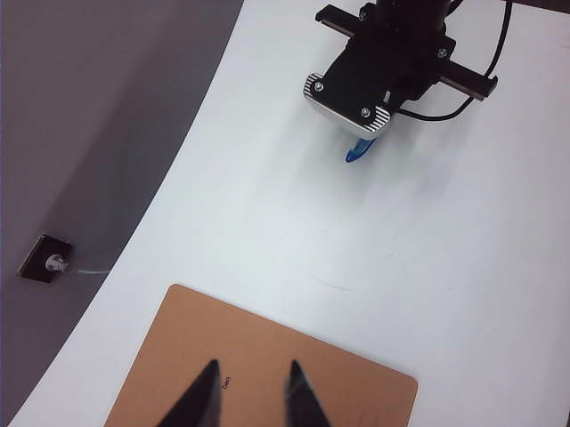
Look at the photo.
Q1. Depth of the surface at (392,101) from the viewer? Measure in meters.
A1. 0.365 meters

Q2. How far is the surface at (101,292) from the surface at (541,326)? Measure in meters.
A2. 0.424 meters

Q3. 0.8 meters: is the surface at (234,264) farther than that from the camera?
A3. no

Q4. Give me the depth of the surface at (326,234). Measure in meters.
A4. 0.411 meters

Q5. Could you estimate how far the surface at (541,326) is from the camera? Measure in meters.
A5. 0.358 meters

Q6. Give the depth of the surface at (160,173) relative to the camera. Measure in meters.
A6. 1.010 meters

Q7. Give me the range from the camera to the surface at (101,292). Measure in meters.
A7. 0.426 meters

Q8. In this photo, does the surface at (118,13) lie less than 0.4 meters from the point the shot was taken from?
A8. no

